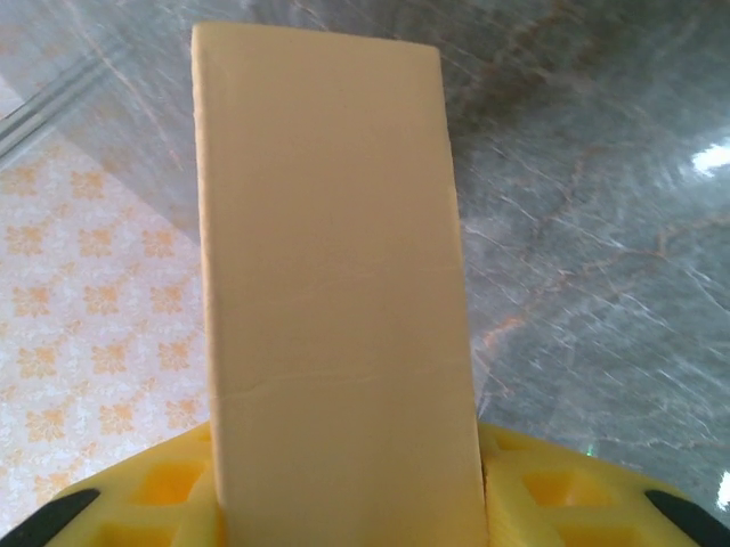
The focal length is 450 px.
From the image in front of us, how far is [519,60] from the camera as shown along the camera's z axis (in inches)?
3.51

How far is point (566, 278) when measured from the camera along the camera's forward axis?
0.457 ft

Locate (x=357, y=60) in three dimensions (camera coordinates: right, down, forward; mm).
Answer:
(-2, -33, 70)

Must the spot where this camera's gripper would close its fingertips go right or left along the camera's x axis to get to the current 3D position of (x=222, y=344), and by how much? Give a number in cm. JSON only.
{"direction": "left", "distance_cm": 2.1}

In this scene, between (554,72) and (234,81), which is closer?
(234,81)

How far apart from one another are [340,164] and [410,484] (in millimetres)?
50

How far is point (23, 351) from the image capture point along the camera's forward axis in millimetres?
659

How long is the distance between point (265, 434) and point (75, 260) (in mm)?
775

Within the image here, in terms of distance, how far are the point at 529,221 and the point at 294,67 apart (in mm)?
86

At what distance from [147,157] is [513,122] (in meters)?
0.381

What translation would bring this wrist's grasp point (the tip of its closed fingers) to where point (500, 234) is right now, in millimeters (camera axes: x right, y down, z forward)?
(42, -47, 50)

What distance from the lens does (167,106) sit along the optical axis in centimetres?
25.1

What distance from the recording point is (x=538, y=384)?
0.230 m

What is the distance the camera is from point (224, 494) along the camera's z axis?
0.197 feet

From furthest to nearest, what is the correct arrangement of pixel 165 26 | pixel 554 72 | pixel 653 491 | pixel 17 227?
1. pixel 17 227
2. pixel 165 26
3. pixel 554 72
4. pixel 653 491

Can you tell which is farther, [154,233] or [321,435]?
[154,233]

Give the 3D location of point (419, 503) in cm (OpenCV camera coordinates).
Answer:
(0.7, 3.5, 6.7)

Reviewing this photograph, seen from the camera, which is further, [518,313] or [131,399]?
[131,399]

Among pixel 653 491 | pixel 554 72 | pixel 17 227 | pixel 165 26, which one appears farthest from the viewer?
pixel 17 227

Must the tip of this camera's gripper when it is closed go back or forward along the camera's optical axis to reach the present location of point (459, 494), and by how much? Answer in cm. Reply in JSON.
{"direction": "back", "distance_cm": 2.5}

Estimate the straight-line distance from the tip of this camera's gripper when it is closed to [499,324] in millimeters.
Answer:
122

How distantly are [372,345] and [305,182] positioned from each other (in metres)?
0.027

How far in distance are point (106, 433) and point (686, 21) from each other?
81.7 cm

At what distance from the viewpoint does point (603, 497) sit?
0.201 ft

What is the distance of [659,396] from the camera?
0.160 meters

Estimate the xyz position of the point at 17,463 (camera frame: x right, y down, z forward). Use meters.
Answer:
(-0.511, 0.281, 0.642)

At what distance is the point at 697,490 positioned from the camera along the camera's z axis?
0.208 metres
